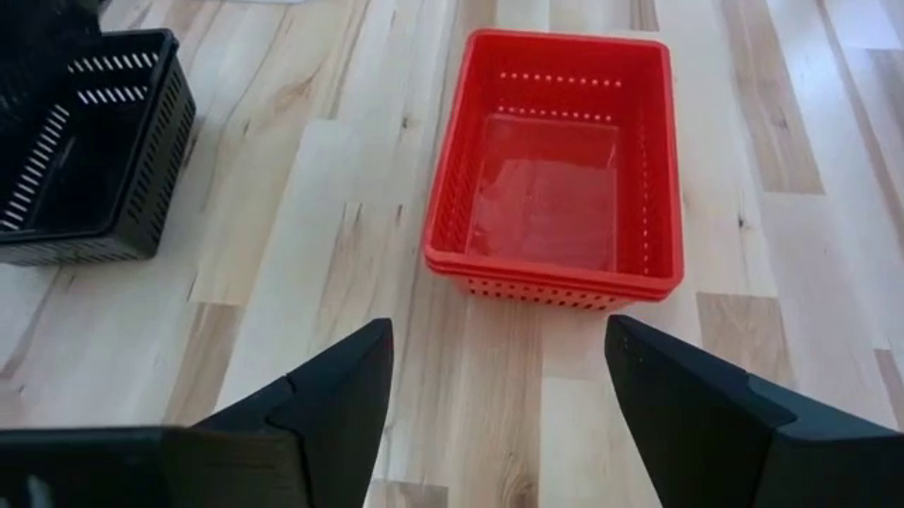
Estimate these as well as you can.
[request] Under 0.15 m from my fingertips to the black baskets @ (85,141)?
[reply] no
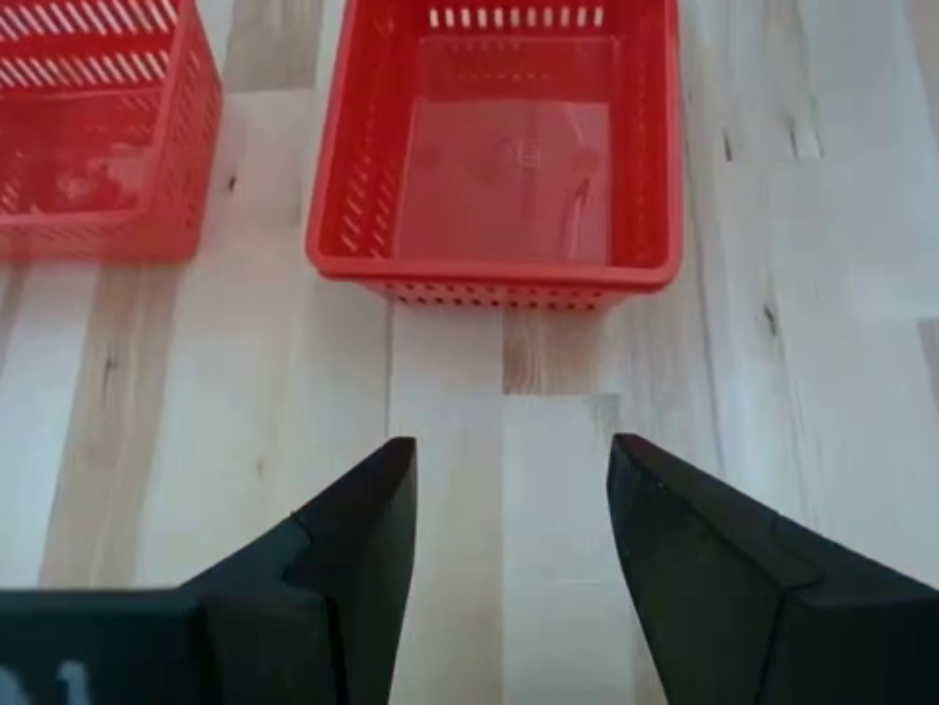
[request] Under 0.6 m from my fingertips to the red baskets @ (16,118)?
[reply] yes
